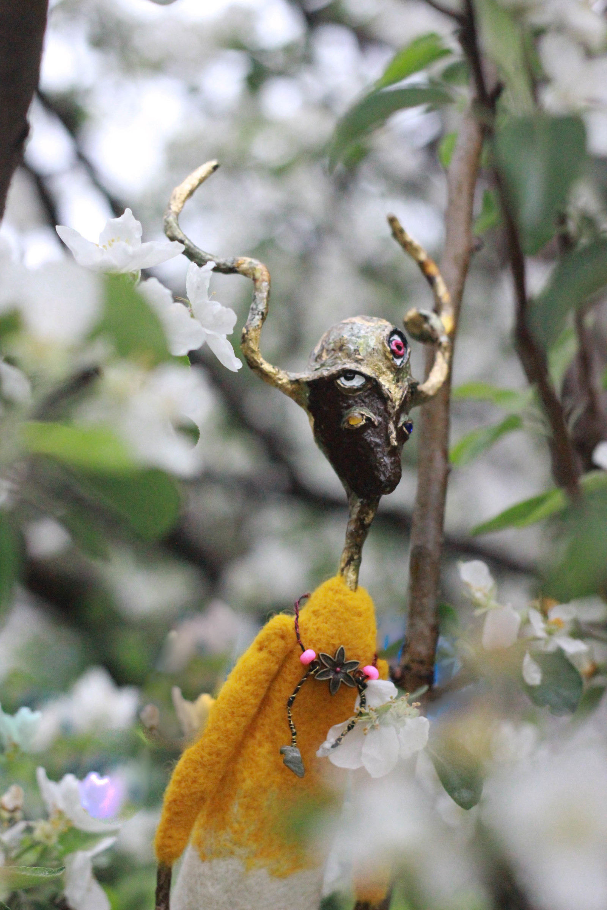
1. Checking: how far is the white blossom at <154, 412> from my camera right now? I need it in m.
0.30 meters.
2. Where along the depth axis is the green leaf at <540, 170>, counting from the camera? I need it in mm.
357 millimeters.
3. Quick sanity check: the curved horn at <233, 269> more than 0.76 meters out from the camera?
No.
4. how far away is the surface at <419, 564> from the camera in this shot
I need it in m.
0.47 meters.
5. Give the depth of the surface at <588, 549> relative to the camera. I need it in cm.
31 centimeters.
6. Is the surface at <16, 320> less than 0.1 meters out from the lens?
No.
